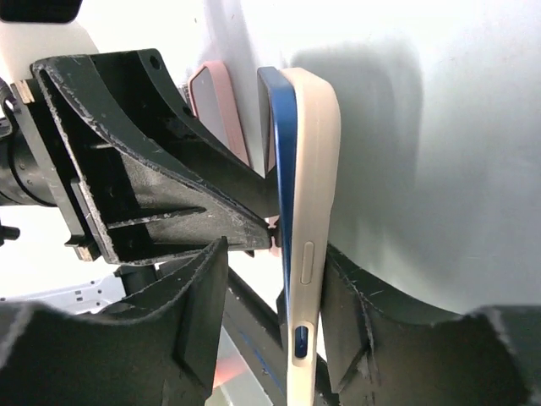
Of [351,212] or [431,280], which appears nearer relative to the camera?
[431,280]

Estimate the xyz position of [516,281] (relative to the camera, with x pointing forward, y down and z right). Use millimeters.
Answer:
(89, 21, 66)

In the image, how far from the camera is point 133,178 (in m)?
0.150

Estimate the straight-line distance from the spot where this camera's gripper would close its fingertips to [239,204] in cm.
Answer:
2.2

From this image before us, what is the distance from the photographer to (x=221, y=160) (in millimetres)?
185

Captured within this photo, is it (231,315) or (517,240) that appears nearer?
(517,240)

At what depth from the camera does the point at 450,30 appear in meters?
0.085

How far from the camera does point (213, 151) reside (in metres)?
0.184

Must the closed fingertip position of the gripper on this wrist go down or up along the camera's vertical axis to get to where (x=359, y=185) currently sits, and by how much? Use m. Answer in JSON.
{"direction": "up", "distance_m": 0.025}

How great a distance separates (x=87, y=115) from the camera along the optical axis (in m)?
0.130

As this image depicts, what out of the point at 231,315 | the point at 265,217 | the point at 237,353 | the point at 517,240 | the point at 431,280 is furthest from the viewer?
the point at 237,353

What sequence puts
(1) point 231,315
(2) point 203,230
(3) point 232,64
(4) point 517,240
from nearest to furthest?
(4) point 517,240 < (2) point 203,230 < (3) point 232,64 < (1) point 231,315

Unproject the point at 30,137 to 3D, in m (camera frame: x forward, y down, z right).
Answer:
(0.147, -0.031, -0.110)

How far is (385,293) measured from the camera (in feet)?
0.276

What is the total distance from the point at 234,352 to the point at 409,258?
0.496m

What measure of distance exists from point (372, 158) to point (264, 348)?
0.296m

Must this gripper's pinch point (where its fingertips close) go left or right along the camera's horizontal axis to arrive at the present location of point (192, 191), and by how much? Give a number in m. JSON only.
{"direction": "left", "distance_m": 0.035}

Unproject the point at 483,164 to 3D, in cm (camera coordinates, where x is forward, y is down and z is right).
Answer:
(8.8, -1.1, 5.6)

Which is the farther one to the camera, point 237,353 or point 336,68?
point 237,353

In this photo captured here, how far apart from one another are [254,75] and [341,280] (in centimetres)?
14.2

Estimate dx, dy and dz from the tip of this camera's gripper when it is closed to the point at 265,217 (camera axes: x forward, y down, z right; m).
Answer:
(0.043, -0.009, -0.004)

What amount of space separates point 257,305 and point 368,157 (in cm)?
27.6

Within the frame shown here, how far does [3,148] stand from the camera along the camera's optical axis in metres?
0.175

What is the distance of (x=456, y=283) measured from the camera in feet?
0.353

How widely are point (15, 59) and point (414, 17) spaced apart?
6.29 inches

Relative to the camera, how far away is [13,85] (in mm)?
136

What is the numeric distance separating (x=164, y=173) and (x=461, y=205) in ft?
0.370
